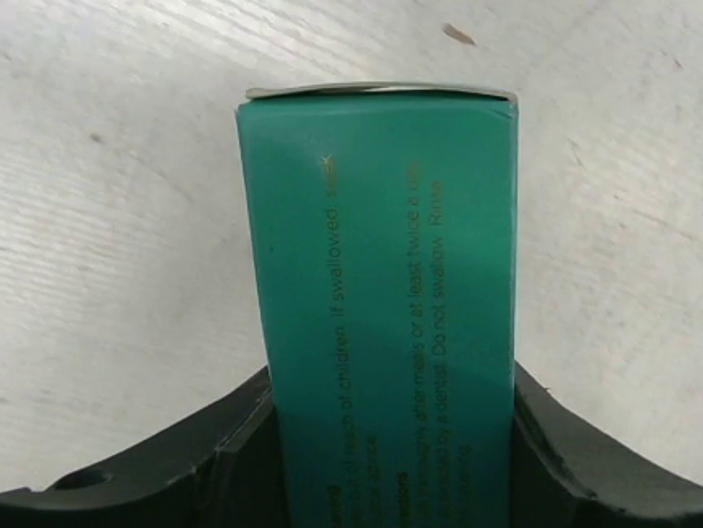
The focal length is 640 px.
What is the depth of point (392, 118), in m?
0.094
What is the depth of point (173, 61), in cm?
20.0
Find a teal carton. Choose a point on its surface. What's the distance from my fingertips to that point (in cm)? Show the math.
Where the fingertips would meet: pixel (404, 364), depth ≈ 14.9 cm
Teal carton: pixel (381, 186), depth ≈ 9.7 cm
Forward = object depth − fingertip depth = 9.7 − 14.9 = -5.2 cm
Right of the fingertips ≈ -0.2 cm
Down from the fingertips ≈ -3.3 cm
Straight-line distance = √(forward² + right² + down²) = √((-5.2)² + (-0.2)² + (-3.3)²) = 6.2 cm
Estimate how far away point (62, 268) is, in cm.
20.9
